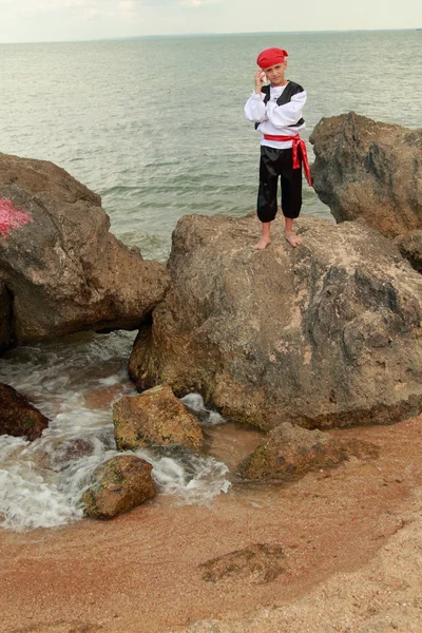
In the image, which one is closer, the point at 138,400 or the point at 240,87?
the point at 138,400

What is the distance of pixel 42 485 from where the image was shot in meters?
5.17

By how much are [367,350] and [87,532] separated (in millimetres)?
2864

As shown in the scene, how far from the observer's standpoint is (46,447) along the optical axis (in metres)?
5.69

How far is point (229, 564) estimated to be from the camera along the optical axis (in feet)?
13.1

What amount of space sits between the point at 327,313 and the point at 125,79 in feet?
171

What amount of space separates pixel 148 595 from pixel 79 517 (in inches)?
44.9

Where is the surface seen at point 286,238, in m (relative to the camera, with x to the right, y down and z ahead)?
(0.78, -0.80, 6.51)

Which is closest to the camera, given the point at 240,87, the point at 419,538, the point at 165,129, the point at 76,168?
the point at 419,538

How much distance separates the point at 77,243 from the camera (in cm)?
575

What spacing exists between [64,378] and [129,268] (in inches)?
64.1

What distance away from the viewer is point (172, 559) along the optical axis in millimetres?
4168

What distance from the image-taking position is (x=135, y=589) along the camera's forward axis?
12.7 ft

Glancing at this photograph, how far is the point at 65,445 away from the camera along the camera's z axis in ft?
18.7

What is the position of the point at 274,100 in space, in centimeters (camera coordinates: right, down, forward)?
(61, -206, 600)

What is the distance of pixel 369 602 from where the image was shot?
11.3 feet

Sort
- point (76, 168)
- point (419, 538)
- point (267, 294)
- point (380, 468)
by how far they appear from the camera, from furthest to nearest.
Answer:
point (76, 168)
point (267, 294)
point (380, 468)
point (419, 538)

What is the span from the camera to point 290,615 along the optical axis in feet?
11.3

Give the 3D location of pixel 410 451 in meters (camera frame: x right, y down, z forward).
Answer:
(1.65, 1.11, 5.17)

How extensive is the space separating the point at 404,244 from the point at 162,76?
172 ft

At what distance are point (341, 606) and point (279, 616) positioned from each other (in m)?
0.35

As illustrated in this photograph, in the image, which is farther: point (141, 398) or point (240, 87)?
point (240, 87)
